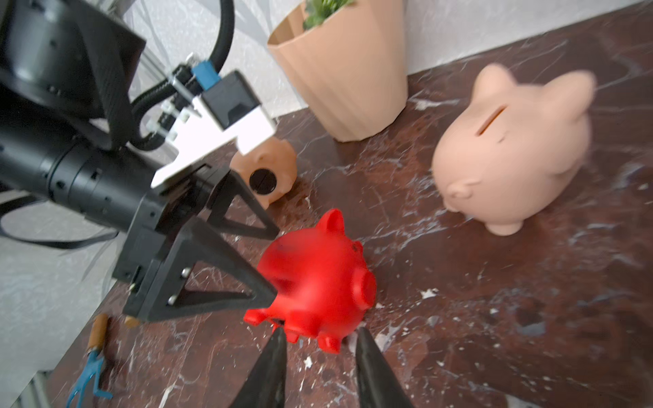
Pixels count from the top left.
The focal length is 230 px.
If this photo were flipped vertically, would the peach piggy bank at (512,152) appear on the left or right side of the gripper? right
If the robot grabbed the peach piggy bank at (512,152) when it meant to grab the smaller tan piggy bank at (271,165), did it err to the left or right? right
If the gripper pulled the smaller tan piggy bank at (271,165) sideways toward itself, which way would the smaller tan piggy bank at (271,165) slide, right or left, from the camera's view? right
